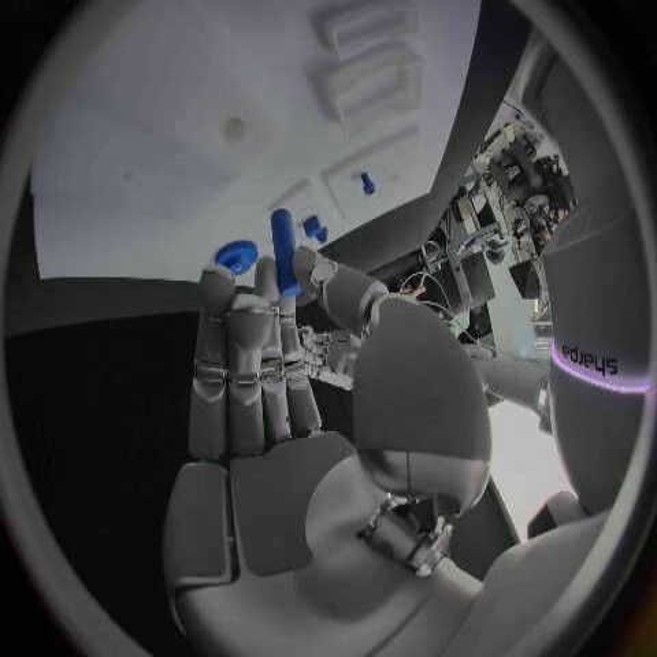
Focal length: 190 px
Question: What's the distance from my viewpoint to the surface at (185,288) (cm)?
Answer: Looks like 24.9 cm.

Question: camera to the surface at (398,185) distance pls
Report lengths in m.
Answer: The camera is 0.222 m from the surface at (398,185).

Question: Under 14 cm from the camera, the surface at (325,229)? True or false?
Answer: False.

